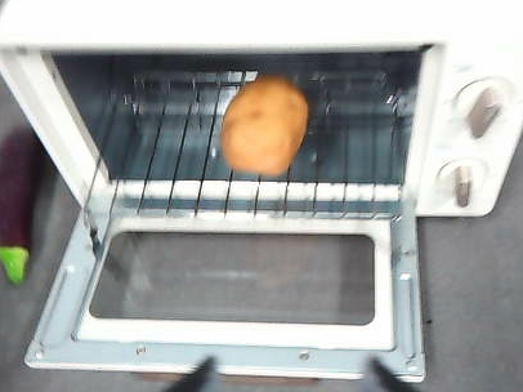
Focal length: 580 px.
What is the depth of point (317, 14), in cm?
37.3
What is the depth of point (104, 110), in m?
0.470
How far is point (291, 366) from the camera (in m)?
0.428
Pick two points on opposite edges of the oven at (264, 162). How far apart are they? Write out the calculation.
Actual size ~ 35.7 cm
Opposite edges: (53, 158), (508, 167)
Apparent size = sqrt((508 - 53)**2 + (167 - 158)**2) = 455 px
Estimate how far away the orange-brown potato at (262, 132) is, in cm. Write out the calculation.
Actual size ~ 7.7 cm
Opposite edges: (255, 172), (274, 75)
Apparent size = sqrt((274 - 255)**2 + (172 - 75)**2) = 99 px
Distance = focal length * actual size / apparent size = 580 * 7.7 / 99 = 45.1 cm
